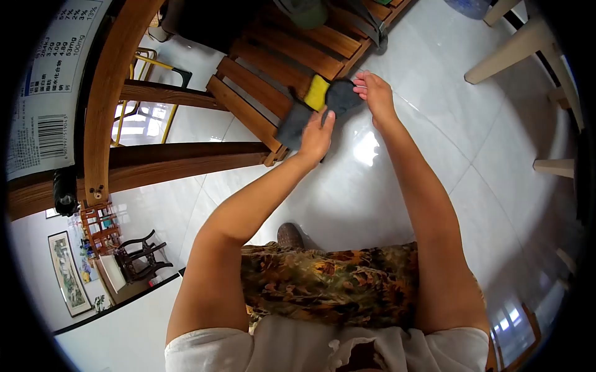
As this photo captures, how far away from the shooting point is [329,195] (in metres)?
0.619

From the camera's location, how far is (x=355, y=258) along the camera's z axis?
0.348m

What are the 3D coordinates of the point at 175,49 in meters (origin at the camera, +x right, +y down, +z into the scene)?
(-0.853, -0.873, 0.889)

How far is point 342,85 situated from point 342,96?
0.033m

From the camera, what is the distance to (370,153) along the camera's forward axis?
1.783 ft

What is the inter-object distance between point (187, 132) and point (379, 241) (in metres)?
1.000

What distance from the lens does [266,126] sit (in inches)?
19.87

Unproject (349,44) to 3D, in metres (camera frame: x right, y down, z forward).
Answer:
(0.133, -0.343, 0.397)

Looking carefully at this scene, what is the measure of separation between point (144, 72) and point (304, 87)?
1587 mm

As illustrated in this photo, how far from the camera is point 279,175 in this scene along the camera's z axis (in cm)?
34.3

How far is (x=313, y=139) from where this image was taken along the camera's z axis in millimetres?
369

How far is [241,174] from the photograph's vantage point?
77.7cm

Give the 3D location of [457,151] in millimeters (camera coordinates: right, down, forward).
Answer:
(480, -74, 424)

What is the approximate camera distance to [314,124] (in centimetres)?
38.4

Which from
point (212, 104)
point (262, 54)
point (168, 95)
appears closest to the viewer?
point (168, 95)

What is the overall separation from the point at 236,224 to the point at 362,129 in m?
0.449

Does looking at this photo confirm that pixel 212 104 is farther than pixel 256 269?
Yes

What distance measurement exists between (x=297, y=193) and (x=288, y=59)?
1.437 feet

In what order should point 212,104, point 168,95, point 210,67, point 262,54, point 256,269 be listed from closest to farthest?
1. point 256,269
2. point 168,95
3. point 262,54
4. point 212,104
5. point 210,67

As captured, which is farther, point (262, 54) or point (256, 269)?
point (262, 54)

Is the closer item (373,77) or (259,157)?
(373,77)

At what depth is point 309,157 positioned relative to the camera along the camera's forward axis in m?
0.357

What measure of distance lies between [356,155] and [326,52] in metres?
0.313
